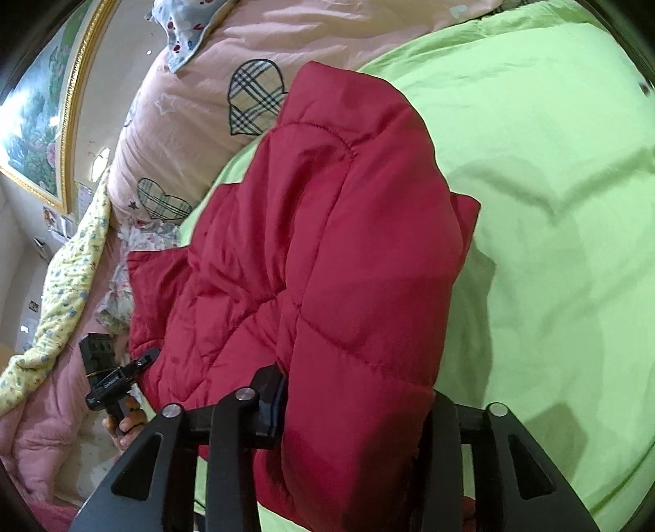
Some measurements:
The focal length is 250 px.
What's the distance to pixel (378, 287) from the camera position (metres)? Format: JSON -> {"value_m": 0.071}
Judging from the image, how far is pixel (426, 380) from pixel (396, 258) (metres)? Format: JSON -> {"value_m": 0.038}
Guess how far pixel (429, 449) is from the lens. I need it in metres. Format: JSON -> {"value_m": 0.052}
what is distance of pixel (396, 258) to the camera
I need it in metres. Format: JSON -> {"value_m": 0.073}
